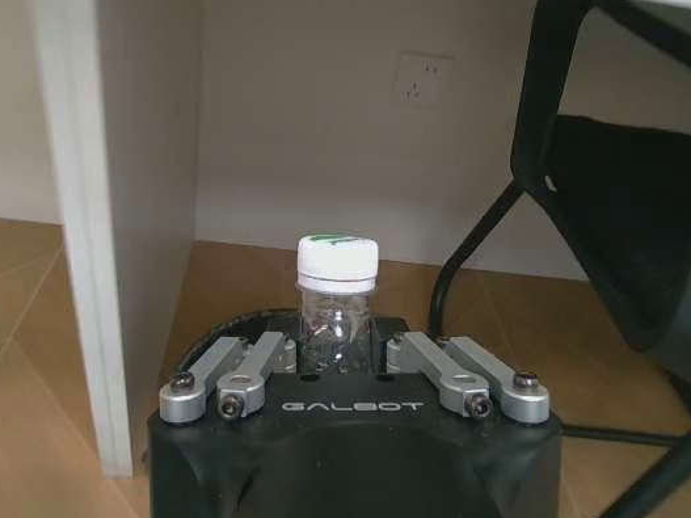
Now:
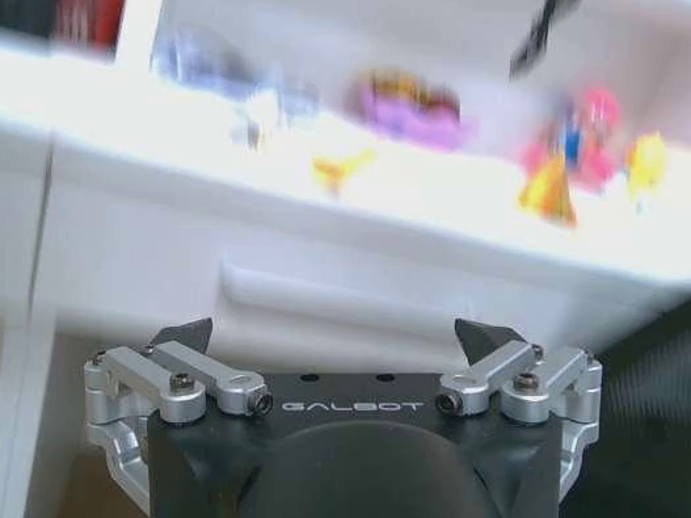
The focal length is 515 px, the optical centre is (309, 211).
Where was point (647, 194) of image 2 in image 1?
out of view
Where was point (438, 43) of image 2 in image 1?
out of view
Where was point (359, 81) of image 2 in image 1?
out of view
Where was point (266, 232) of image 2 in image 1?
out of view
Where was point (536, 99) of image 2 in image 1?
out of view
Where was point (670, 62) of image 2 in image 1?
out of view
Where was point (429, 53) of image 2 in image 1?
out of view
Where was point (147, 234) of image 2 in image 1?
out of view
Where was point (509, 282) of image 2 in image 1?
out of view
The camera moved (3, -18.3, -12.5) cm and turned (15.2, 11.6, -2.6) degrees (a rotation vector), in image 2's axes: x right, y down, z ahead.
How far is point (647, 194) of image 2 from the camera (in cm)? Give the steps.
In image 1: out of view, so can't triangulate
Depth by eye ≈ 84.9 cm
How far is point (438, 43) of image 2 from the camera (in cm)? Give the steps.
In image 1: out of view, so can't triangulate
Depth by eye ≈ 83.5 cm
